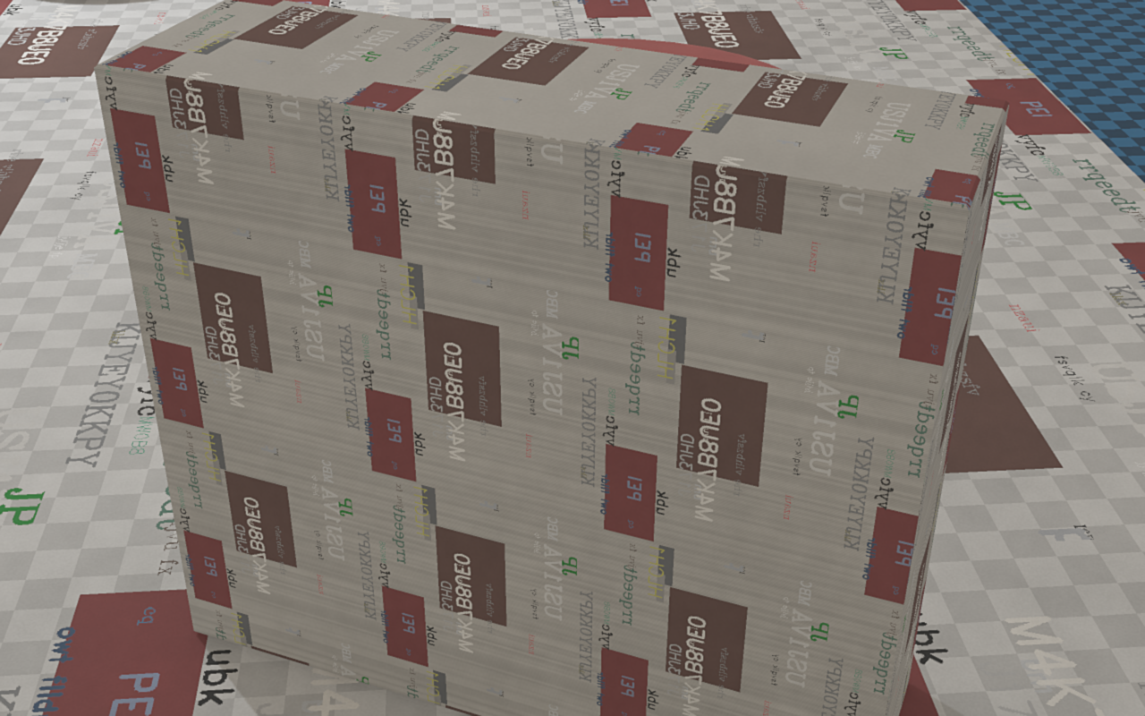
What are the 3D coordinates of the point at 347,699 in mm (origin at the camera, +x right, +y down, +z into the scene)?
(-65, 98, 412)

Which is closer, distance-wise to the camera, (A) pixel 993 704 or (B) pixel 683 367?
(B) pixel 683 367

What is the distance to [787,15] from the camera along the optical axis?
0.941 meters

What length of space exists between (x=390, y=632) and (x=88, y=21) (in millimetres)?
654

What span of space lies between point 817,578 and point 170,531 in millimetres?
239

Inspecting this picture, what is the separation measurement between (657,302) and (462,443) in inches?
2.78

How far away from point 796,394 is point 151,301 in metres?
0.171

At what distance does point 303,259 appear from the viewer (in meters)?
0.346

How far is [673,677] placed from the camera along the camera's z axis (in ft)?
1.210

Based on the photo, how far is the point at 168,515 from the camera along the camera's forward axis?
0.485 metres

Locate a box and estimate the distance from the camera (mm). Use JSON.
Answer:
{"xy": [548, 356], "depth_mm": 333}

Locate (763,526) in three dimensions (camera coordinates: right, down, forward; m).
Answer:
(0.045, 0.039, 0.334)

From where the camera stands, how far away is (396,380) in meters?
0.354

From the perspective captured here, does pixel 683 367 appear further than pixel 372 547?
No

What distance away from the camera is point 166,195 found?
13.89 inches

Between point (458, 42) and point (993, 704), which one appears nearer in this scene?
point (458, 42)

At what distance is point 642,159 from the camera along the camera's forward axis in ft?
0.979

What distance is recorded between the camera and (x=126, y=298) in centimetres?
61.3
